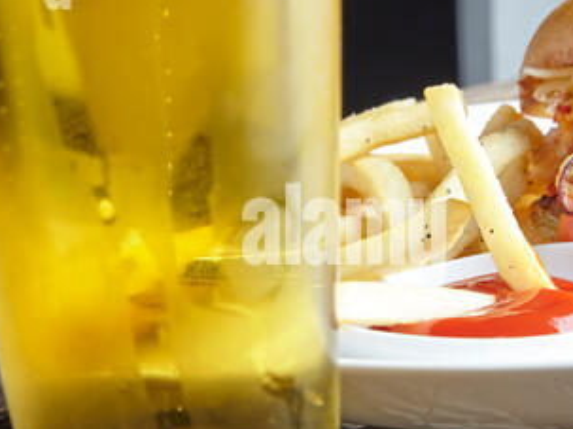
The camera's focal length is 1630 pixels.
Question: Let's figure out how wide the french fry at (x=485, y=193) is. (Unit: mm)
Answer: 12 millimeters

